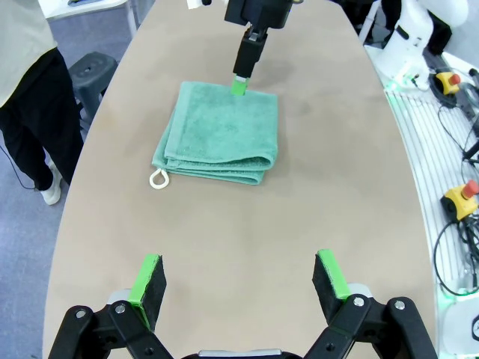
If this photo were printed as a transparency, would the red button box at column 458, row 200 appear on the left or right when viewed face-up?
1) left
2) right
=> 2)
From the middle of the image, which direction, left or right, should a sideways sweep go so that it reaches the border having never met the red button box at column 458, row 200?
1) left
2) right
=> 1)
